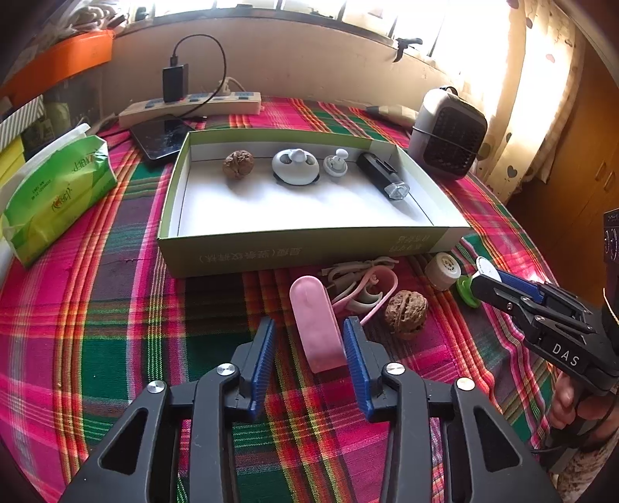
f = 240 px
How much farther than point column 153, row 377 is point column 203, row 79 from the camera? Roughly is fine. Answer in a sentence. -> Point column 203, row 79 sits deeper in the scene than point column 153, row 377, by 270 mm.
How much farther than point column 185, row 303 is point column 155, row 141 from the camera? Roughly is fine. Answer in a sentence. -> Point column 155, row 141 sits deeper in the scene than point column 185, row 303, by 90 mm.
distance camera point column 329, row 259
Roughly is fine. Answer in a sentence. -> Relative to the camera, point column 329, row 259 sits at a depth of 158 mm.
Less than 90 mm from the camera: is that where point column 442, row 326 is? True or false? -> False.
